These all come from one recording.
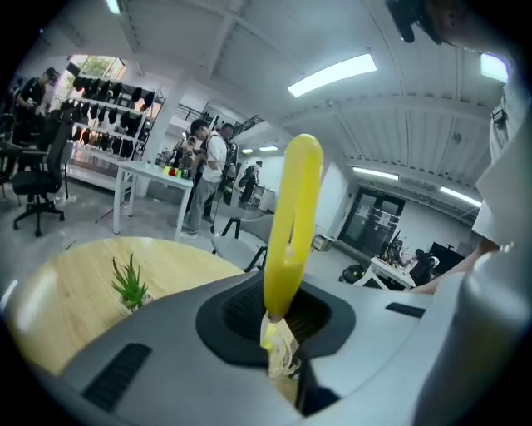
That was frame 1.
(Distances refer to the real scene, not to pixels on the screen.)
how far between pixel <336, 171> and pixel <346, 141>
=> Approximately 0.89 m
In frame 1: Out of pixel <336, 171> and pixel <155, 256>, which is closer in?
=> Pixel <155, 256>
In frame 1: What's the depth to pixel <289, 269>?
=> Approximately 0.06 m
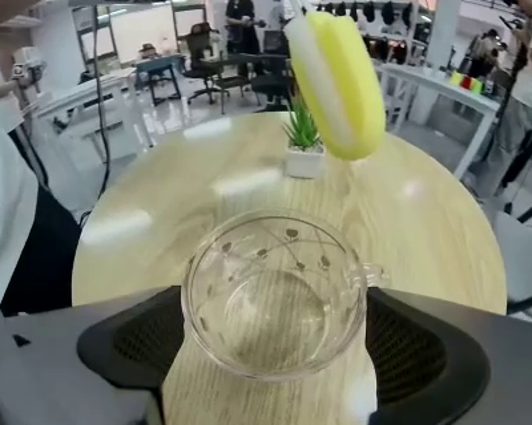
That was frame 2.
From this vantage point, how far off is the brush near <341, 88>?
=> Approximately 0.08 m
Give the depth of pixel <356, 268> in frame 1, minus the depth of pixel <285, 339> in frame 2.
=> 1.76 m
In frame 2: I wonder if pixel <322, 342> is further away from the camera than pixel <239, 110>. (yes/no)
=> No
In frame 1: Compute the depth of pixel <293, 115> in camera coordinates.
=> Approximately 2.49 m
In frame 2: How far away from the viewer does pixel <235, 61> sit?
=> Approximately 1.91 m
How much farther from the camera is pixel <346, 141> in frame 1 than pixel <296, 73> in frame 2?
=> 2.50 m
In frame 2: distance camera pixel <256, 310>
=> Approximately 0.15 m
